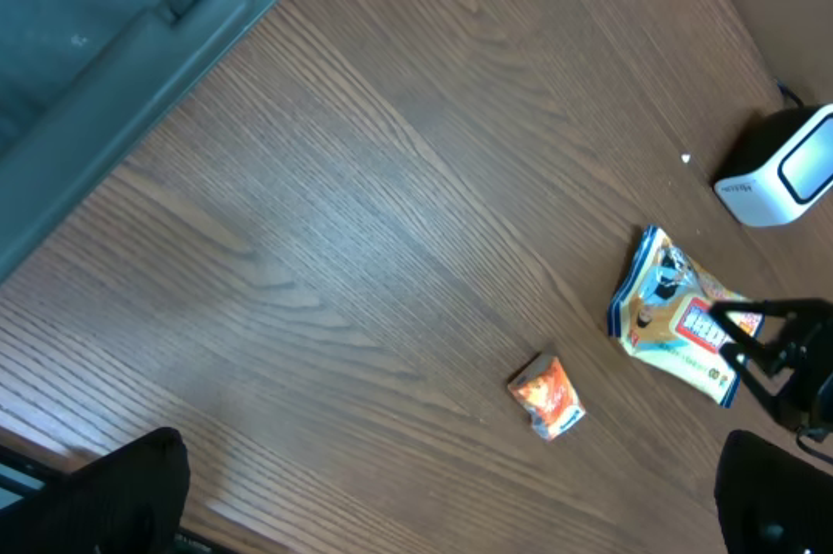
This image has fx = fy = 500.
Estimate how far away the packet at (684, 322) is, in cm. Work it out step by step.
Real span ≈ 11.7 cm
Endpoints: (660, 367), (711, 276)
Span in pixels = √((711 - 660)² + (367 - 276)²) = 104 px
Distance from the camera = focal length · real span / span in pixels = 500 · 11.7 / 104 = 56.2 cm
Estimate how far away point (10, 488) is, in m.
0.33
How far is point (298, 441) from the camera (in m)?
0.42
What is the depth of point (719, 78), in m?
0.56
